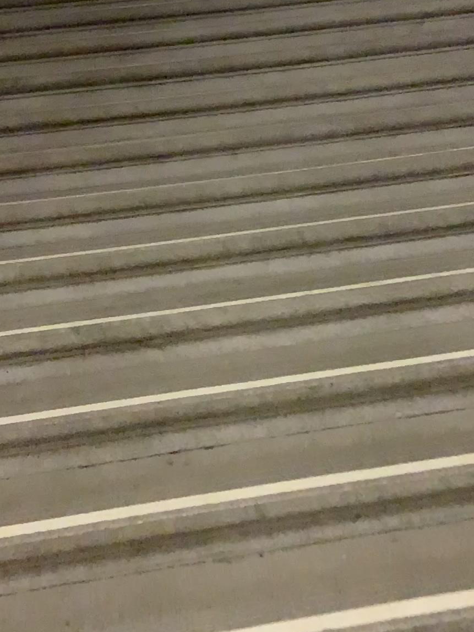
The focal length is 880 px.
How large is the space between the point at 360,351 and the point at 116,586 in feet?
3.08

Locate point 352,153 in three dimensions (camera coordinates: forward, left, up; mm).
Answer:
(3363, -445, 627)

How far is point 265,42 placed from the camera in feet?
13.6

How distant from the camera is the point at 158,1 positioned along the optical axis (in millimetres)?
4694

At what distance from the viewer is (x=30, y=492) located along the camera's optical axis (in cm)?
217

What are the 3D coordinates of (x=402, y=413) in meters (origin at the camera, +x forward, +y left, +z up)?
(2.29, -0.43, -0.26)

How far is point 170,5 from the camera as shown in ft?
15.2

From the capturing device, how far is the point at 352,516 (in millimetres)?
2067

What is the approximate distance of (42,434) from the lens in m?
2.33

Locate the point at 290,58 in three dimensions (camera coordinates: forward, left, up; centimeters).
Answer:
(399, -24, 118)

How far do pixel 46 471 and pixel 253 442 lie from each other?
1.70 ft

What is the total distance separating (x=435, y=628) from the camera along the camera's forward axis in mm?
1750

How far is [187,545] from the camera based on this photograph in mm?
2044

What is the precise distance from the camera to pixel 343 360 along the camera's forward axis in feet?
8.10
